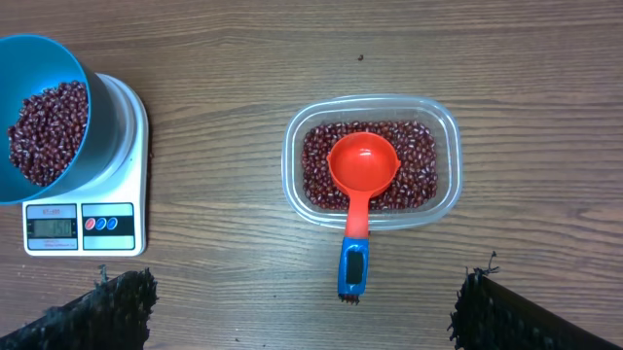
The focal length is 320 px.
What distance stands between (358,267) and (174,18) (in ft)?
1.267

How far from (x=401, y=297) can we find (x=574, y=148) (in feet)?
0.796

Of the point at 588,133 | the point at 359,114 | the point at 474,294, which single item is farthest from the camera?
the point at 588,133

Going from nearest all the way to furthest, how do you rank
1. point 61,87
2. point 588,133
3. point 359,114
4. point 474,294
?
point 474,294
point 359,114
point 588,133
point 61,87

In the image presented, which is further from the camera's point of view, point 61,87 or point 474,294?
point 61,87

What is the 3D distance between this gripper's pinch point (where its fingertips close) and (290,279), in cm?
27.1

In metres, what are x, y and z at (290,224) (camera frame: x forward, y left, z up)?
(0.360, 0.021, -0.057)

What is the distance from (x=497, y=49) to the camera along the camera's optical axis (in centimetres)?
35.6

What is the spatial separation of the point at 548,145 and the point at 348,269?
261 millimetres

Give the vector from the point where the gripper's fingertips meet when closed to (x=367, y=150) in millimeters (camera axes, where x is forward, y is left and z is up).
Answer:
(221, -59, 58)

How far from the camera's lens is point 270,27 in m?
0.393

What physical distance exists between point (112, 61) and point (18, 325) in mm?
350

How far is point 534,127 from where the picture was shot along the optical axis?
0.340 metres

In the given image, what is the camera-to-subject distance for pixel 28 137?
13.75 inches

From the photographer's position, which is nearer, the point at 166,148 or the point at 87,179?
the point at 87,179

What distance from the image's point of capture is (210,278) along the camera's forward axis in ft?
1.192

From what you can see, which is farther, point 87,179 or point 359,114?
point 87,179

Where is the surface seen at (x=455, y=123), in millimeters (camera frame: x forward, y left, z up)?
(276, -128, 44)

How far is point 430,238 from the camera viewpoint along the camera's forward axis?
0.339 m

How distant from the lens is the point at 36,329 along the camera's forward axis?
0.059m

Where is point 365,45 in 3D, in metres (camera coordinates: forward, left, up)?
(0.375, -0.067, 0.153)

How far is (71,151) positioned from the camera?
340 millimetres

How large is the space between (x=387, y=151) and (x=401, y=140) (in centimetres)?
2.5

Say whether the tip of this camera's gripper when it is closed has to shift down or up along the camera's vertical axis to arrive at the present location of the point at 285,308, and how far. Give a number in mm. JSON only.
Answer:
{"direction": "down", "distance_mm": 115}

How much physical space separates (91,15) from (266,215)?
0.369 m

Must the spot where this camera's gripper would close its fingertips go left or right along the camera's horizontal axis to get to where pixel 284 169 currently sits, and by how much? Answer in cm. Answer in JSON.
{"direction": "left", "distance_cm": 2.2}

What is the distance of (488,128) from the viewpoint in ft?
1.134
